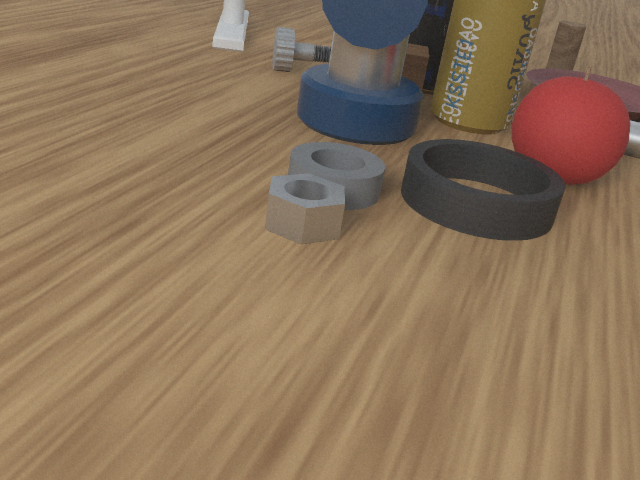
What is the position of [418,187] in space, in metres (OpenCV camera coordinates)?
(0.056, -0.030, 0.394)

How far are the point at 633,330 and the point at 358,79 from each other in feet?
0.839

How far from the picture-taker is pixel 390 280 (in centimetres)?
32.5

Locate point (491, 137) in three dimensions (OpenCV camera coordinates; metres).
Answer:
(0.136, -0.081, 0.545)

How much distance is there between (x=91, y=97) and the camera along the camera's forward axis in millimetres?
495

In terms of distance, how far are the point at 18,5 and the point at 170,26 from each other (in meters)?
0.157

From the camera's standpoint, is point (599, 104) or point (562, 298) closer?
point (562, 298)

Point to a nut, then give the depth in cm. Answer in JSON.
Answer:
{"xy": [303, 213], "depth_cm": 33.6}

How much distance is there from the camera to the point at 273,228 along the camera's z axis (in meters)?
0.349

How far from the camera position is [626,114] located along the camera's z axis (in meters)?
0.442

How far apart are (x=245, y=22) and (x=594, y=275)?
51.4 cm

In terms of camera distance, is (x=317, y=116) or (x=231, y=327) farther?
(x=317, y=116)

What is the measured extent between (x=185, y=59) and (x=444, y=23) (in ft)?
0.763

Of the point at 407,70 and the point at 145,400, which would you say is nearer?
the point at 145,400

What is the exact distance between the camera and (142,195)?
1.205 feet

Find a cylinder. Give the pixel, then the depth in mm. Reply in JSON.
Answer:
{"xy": [566, 45], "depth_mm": 776}

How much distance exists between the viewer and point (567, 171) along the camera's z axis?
445 mm

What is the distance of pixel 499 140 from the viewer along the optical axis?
1.776 feet

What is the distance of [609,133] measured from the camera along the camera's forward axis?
16.99 inches
